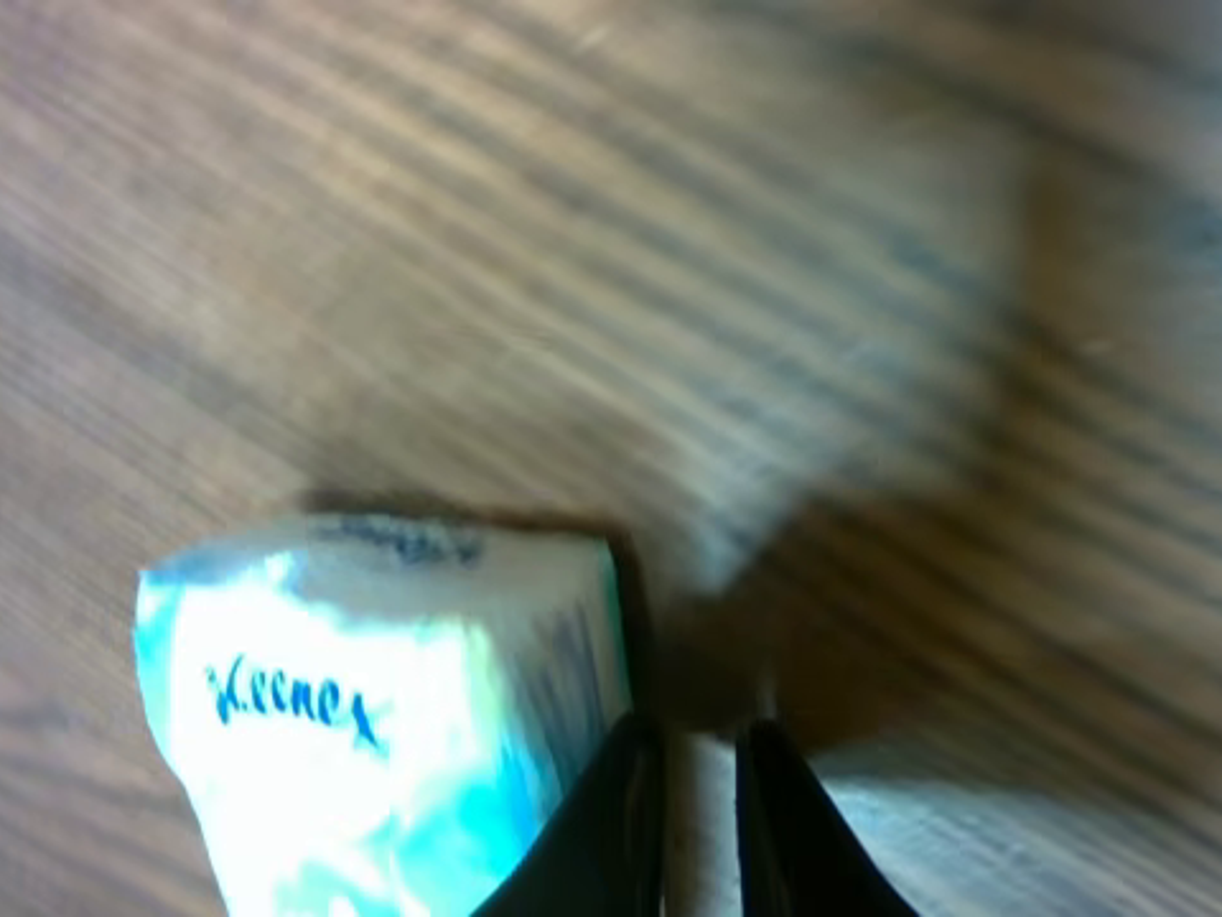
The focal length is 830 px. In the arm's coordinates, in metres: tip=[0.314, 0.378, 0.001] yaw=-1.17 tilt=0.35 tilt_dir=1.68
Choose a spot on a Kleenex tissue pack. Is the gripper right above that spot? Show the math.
Kleenex tissue pack: pixel (385, 683)
Where the gripper would land: (727, 719)
Offset right in the picture ≈ -0.029 m
Offset up in the picture ≈ 0.014 m
Picture right, in the arm's axes = (cos(yaw), sin(yaw)) = (cos(-1.17), sin(-1.17)) = (0.390, -0.921)
Picture up, in the arm's axes = (-sin(yaw), cos(yaw)) = (0.921, 0.390)
Move = offset right * picture right + offset up * picture up = -0.029 * (0.390, -0.921) + 0.014 * (0.921, 0.390) = (0.002, 0.032) m
Goal = tip + move = (0.314, 0.378) + (0.002, 0.032) = (0.316, 0.410) m
Distance to move = sqrt(0.002^2 + 0.032^2) = 0.032 m
Lined up (within 0.02 m)? 0.032 >= 0.02, so no
